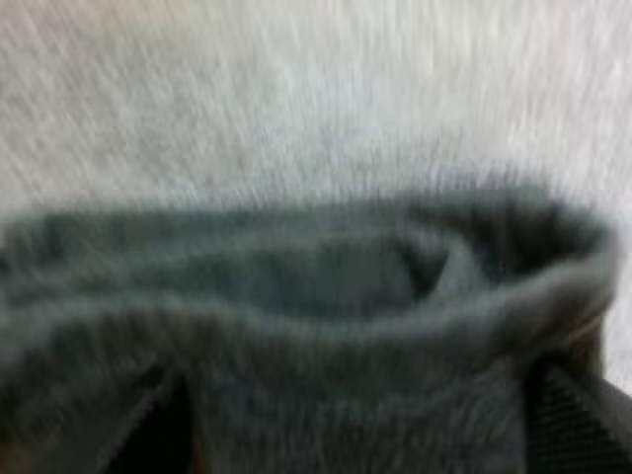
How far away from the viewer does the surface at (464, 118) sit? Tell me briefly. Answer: Somewhere near 0.135 metres.
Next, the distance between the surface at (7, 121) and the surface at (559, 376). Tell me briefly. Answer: 0.127 metres or so.
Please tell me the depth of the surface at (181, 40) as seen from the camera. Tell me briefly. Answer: Depth: 0.134 metres.
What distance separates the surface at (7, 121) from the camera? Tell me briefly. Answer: Roughly 0.138 metres.
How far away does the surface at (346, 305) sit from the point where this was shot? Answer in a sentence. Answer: That's 0.104 metres.
